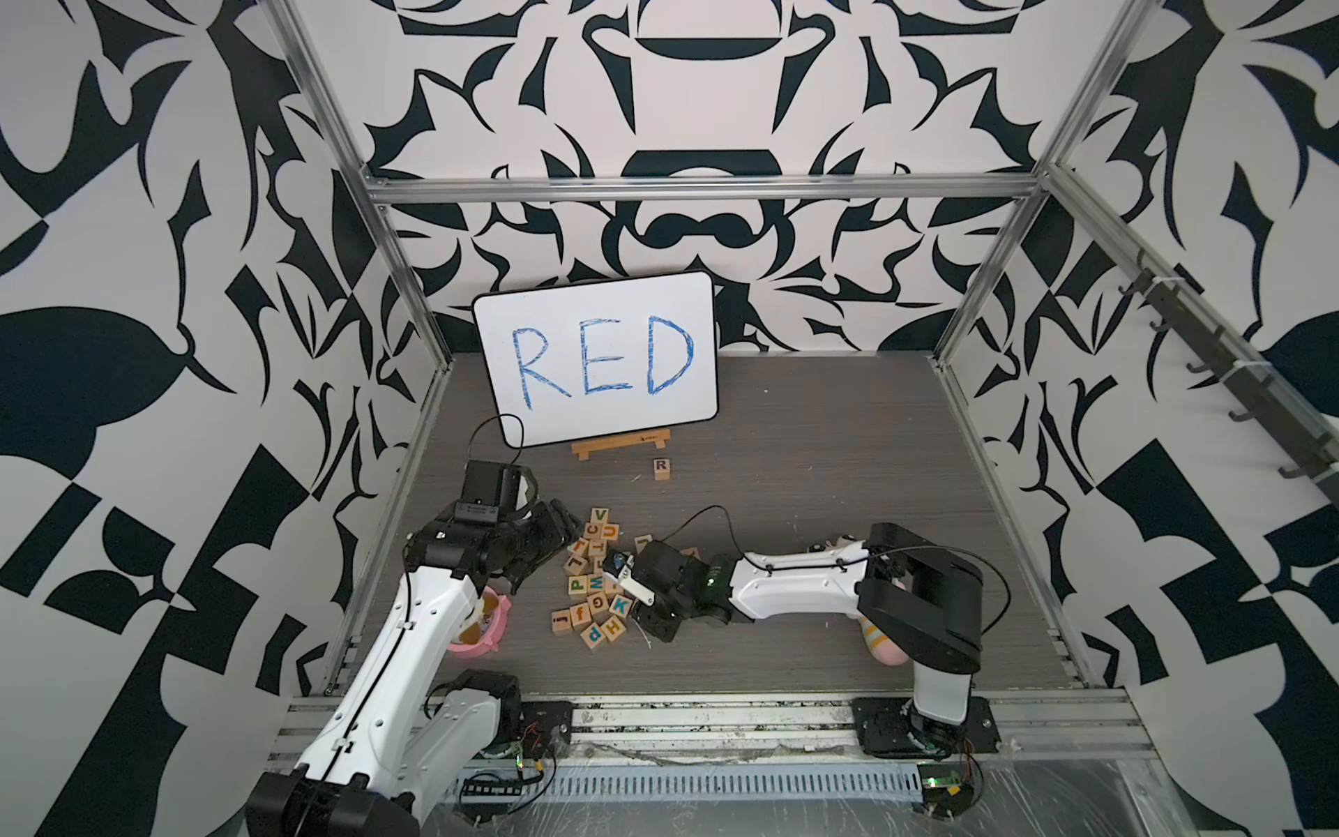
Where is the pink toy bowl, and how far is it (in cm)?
(481, 630), 80.0 cm
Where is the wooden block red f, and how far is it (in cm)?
(580, 614), 83.6 cm
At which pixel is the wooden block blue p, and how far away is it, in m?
(592, 635), 0.816 m
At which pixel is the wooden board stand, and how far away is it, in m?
(583, 448), 1.015 m
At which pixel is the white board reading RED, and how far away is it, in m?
(584, 361), 0.953 m
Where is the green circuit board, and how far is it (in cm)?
(939, 784), 72.3 cm
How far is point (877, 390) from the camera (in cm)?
121.3
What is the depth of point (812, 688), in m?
0.796
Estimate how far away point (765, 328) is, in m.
1.224
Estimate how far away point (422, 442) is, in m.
1.131
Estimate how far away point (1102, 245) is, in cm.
79.0
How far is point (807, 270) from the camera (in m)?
1.103
